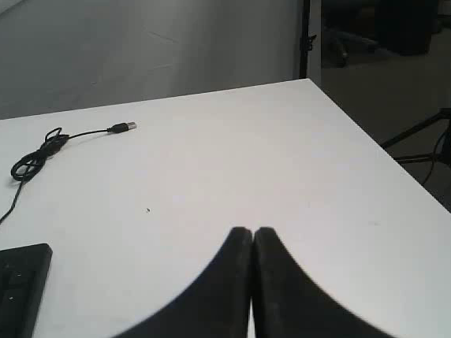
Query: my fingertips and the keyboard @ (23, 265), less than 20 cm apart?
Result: no
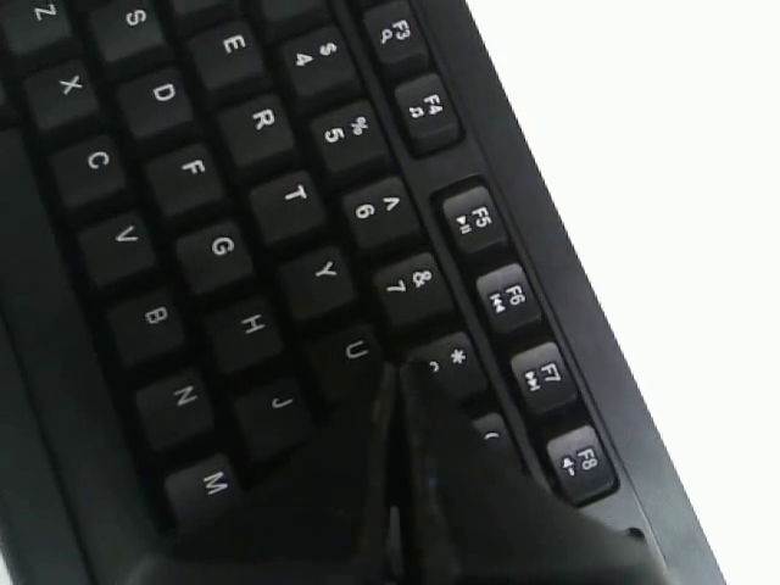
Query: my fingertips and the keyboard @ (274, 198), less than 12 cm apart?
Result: yes
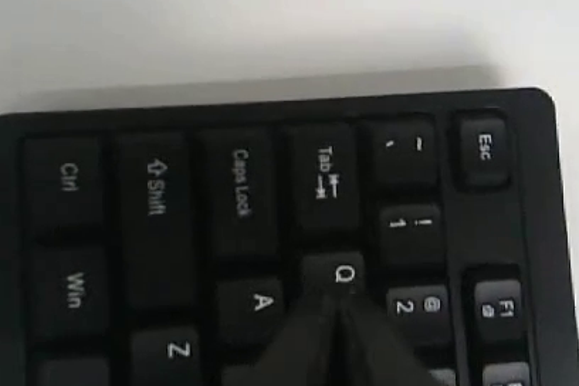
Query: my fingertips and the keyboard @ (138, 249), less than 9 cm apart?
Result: yes
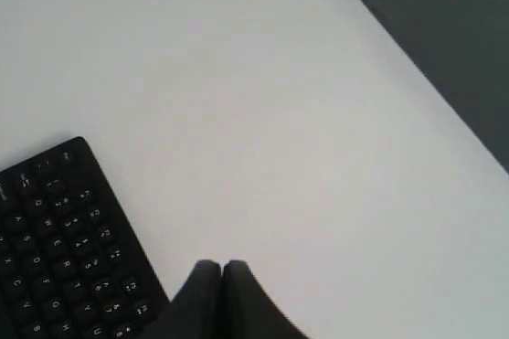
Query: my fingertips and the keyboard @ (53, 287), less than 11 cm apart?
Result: no
